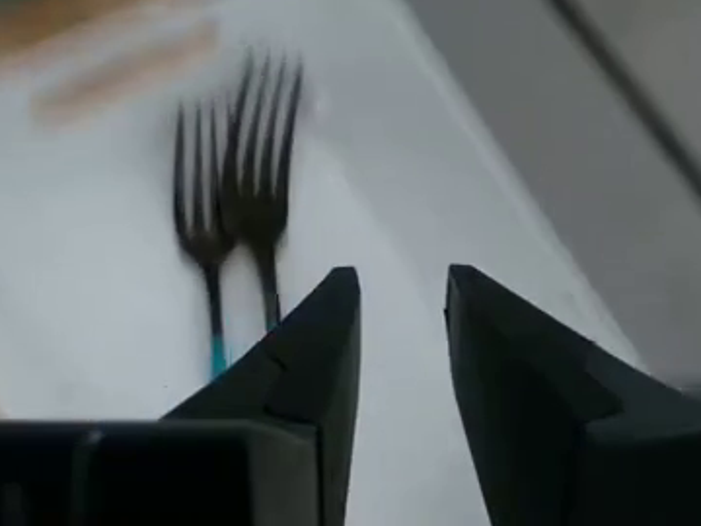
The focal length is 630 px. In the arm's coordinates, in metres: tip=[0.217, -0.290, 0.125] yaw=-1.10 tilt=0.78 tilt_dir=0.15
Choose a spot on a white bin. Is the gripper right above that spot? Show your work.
White bin: pixel (24, 217)
Where the gripper would land: (275, 357)
Gap right in the picture ≈ -0.085 m
Gap up in the picture ≈ 0.040 m
Picture right, in the arm's axes = (cos(yaw), sin(yaw)) = (cos(-1.10), sin(-1.10)) = (0.454, -0.891)
Picture up, in the arm's axes = (-sin(yaw), cos(yaw)) = (0.891, 0.454)
Move = gap right * picture right + gap up * picture up = -0.085 * (0.454, -0.891) + 0.040 * (0.891, 0.454) = (-0.003, 0.094) m
Target = tip + move = (0.217, -0.290) + (-0.003, 0.094) = (0.214, -0.196) m
Length of the move = sqrt((-0.003)^2 + 0.094^2) = 0.094 m
Lined up (within 0.02 m)? 0.094 >= 0.02, so no
